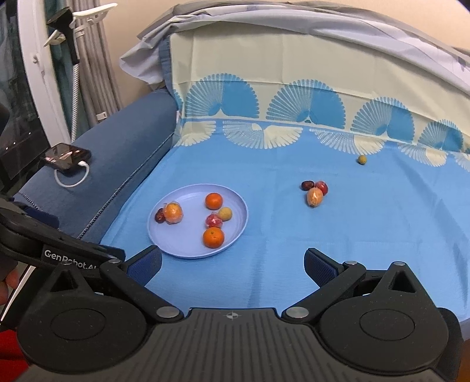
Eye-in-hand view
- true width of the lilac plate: 20 centimeters.
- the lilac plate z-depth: 41 centimeters.
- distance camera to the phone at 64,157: 37 centimeters.
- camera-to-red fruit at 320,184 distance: 46 centimeters.
